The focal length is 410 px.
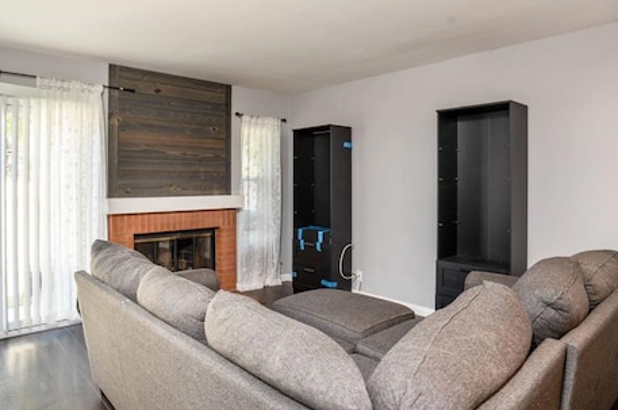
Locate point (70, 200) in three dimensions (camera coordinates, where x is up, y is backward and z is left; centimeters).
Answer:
(4, -352, 211)

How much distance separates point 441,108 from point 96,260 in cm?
305

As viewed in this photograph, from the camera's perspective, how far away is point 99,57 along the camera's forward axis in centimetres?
355

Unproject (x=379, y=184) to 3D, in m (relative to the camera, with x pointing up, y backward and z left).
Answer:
(0.22, -4.37, -0.73)

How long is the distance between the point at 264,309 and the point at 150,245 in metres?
3.16

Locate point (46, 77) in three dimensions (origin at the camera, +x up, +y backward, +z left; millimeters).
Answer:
(1115, -3400, 2302)

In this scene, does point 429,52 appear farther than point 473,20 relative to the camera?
Yes

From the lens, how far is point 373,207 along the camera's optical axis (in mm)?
4435

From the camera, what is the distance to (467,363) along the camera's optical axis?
1.14 m

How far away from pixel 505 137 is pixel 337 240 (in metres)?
1.88

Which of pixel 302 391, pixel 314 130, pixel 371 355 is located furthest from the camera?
pixel 314 130

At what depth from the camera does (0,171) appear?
3.18 metres

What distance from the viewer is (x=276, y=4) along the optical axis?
2485 mm

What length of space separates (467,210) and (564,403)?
2.43 m

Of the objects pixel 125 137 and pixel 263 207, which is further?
pixel 263 207

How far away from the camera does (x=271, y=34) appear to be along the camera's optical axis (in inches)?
119

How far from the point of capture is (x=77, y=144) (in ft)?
11.5

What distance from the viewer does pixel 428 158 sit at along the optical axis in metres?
3.96

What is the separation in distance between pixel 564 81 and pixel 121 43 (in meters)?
3.45

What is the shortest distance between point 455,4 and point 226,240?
3291 millimetres

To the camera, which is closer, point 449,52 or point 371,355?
point 371,355

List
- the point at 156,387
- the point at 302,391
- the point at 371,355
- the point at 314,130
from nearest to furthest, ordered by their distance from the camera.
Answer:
the point at 302,391 → the point at 156,387 → the point at 371,355 → the point at 314,130

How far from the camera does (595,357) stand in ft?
5.66
